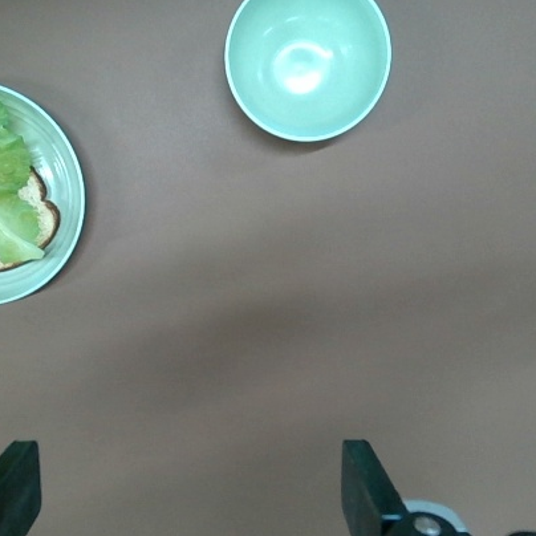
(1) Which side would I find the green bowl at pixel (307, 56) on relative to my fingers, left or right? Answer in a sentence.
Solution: Relative to my fingers, the green bowl at pixel (307, 56) is on my right.
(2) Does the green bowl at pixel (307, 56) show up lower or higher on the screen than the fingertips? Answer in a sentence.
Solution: In the picture, the green bowl at pixel (307, 56) appears higher than the fingertips.
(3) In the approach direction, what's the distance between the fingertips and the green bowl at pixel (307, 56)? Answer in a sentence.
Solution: The forward offset of the green bowl at pixel (307, 56) from the gripper's fingertips along the approach axis is 30.8cm.
